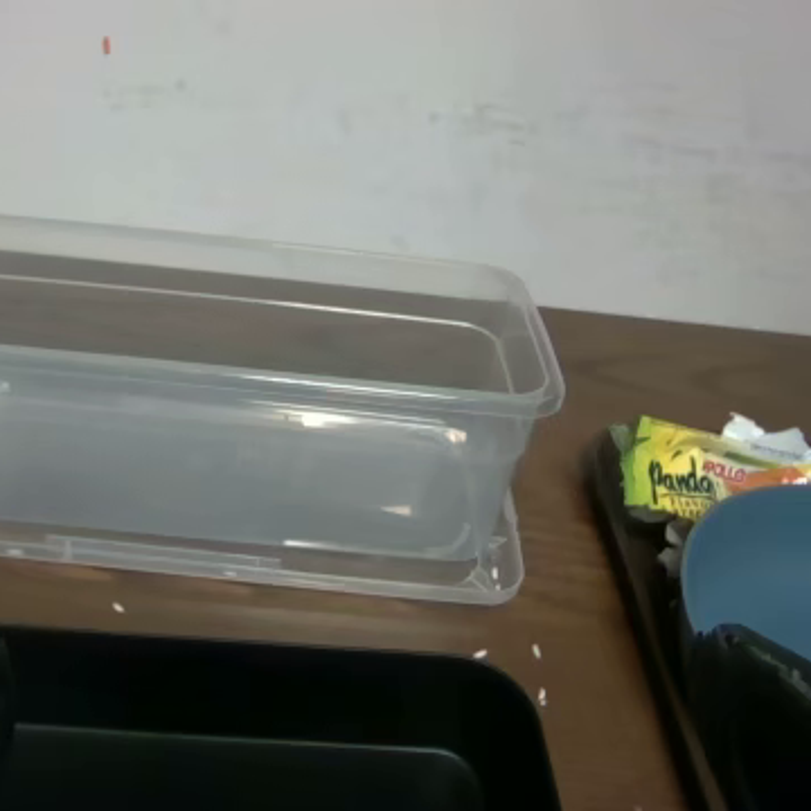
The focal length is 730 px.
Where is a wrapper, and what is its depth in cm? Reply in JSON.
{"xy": [706, 471], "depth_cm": 35.1}
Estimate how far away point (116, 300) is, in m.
0.393
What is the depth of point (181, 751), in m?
0.253
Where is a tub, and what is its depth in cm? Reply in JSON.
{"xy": [165, 406], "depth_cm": 29.1}
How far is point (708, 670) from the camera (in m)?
0.093
